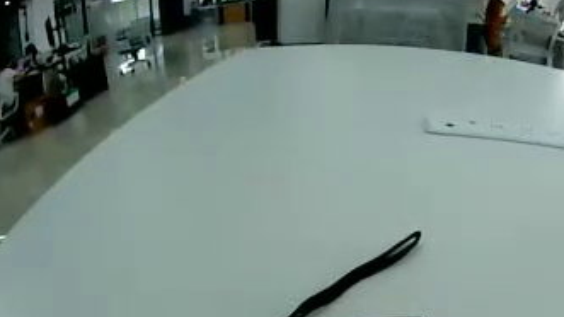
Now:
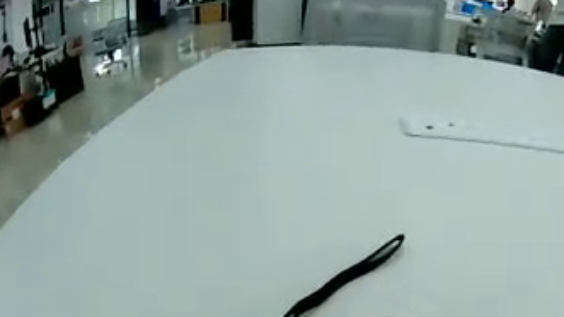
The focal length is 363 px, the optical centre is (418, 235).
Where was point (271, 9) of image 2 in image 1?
[295, 9]
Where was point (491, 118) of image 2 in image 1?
[514, 117]
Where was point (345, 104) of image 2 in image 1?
[366, 102]
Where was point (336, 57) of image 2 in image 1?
[358, 55]
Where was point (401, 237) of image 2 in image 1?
[417, 234]
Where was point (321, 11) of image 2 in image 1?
[344, 10]
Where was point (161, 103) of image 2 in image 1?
[181, 100]
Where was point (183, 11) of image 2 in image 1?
[206, 11]
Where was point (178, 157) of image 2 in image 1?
[196, 153]
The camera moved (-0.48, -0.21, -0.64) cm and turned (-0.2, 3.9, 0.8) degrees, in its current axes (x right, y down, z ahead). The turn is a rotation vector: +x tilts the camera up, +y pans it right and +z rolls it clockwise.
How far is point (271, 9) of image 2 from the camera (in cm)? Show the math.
Same point in image 1: (295, 9)
Lens distortion: too large to triangulate
Depth by eye ≈ 411.4 cm
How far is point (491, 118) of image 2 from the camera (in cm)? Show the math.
Same point in image 1: (514, 117)
Lens distortion: too large to triangulate
Depth by eye ≈ 49.7 cm
